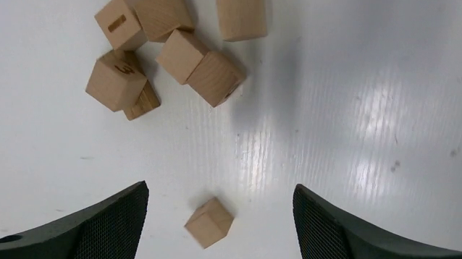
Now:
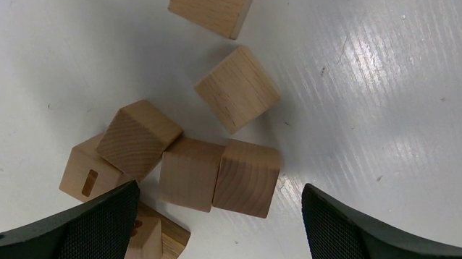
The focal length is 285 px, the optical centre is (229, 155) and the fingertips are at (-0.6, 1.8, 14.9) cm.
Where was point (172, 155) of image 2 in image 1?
[179, 34]
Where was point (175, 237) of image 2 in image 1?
[149, 98]
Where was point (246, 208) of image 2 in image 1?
[205, 94]
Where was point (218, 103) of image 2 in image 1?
[225, 15]
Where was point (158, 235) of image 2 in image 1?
[141, 87]
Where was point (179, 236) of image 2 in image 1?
[152, 100]
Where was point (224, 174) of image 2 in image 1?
[204, 63]
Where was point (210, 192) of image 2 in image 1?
[190, 70]
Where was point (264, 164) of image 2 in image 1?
[231, 69]
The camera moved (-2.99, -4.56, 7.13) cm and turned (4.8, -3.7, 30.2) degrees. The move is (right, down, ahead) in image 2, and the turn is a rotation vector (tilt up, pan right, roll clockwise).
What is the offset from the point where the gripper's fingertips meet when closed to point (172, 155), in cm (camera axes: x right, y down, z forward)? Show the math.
Same point in image 1: (179, 34)
Lens distortion: small
With the camera's turn undone = (179, 34) rotated by (-4.8, 3.7, -30.2) degrees = (152, 97)
Parallax in y = 97 - 155 = -58 px
Pixels from centre = 97 - 155 = -58 px
Depth = (focal length × move down - pixels from centre × move ahead) / parallax = (285 × (-4.56) - (-58) × 7.13) / (-58) = (-1299.6 - (-413.54)) / (-58) = -886.06 / (-58) = 15.3 cm
Right of the camera = (x - centre x) × depth / focal length = (172 - 229) × 15.3 / 285 = -3.1 cm
Down from the camera = (y - centre y) × depth / focal length = (155 - 155) × 15.3 / 285 = 0.0 cm
From the fingertips = (right, down, depth) - fingertips = (-3.1, 0.0, 15.3) - (-0.6, 1.8, 14.9) = (-2.5, -1.8, 0.4) cm
Between the fingers? no
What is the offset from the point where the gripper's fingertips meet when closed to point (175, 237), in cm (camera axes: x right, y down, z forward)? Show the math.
Same point in image 1: (149, 98)
Lens distortion: small
With the camera's turn undone = (149, 98) rotated by (-4.8, 3.7, -30.2) degrees = (157, 164)
Parallax in y = 164 - 237 = -73 px
Pixels from centre = 164 - 155 = 9 px
Depth = (focal length × move down - pixels from centre × move ahead) / parallax = (285 × (-4.56) - 9 × 7.13) / (-73) = (-1299.6 - 64.17) / (-73) = -1363.77 / (-73) = 18.7 cm
Right of the camera = (x - centre x) × depth / focal length = (175 - 229) × 18.7 / 285 = -3.5 cm
Down from the camera = (y - centre y) × depth / focal length = (237 - 155) × 18.7 / 285 = 5.4 cm
From the fingertips = (right, down, depth) - fingertips = (-3.5, 5.4, 18.7) - (-0.6, 1.8, 14.9) = (-2.9, 3.6, 3.8) cm
Between the fingers? no
